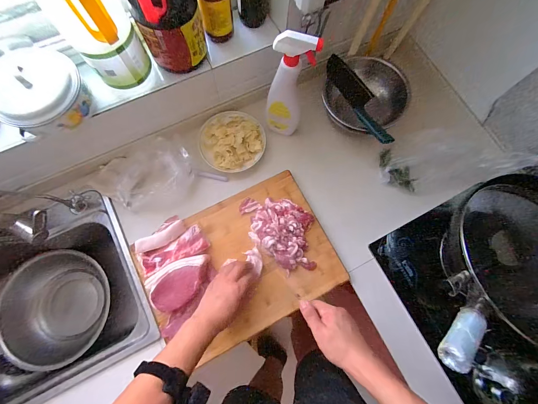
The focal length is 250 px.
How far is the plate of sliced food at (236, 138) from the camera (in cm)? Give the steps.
Opposite edges: (199, 142), (266, 142)
Actual size ≈ 18.3 cm
Apparent size = 266 − 199 = 67 px
Distance = focal length × actual size ÷ apparent size = 250 × 18.3 ÷ 67 = 68.3 cm
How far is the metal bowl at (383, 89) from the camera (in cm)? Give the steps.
Opposite edges: (321, 94), (410, 94)
Actual size ≈ 23.9 cm
Apparent size = 410 − 321 = 89 px
Distance = focal length × actual size ÷ apparent size = 250 × 23.9 ÷ 89 = 67.1 cm
